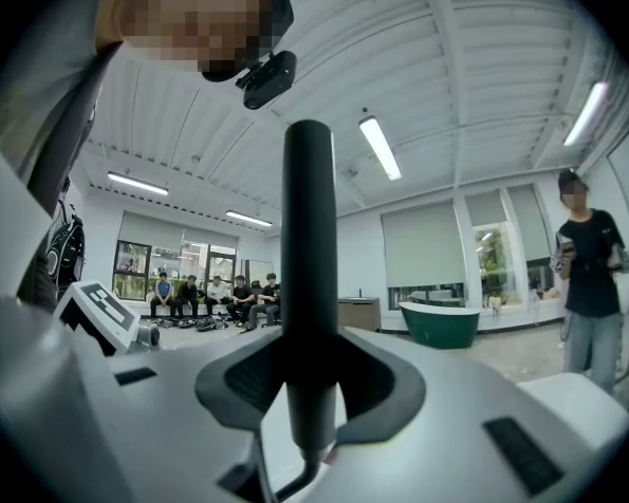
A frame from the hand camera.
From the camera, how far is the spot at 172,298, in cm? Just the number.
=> 291.9
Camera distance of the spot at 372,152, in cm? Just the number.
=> 194.6
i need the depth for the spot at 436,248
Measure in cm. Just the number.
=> 253.7
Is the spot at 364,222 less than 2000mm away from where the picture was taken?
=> Nope
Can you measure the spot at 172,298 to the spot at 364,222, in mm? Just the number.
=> 4787
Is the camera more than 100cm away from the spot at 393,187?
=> Yep
